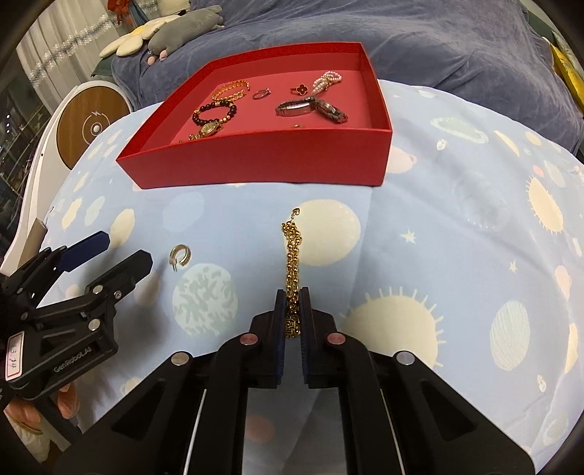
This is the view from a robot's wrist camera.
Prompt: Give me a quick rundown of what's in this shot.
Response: A black gripper is over a gold chain on a pale blue patterned cloth, with a ring nearby and an open box of jewelry behind it.

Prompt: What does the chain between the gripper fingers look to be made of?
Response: It looks like gold-colored metal.

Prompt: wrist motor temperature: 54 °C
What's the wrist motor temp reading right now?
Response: 54 °C

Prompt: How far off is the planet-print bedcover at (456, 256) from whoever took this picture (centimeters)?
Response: Approximately 11.9 centimetres

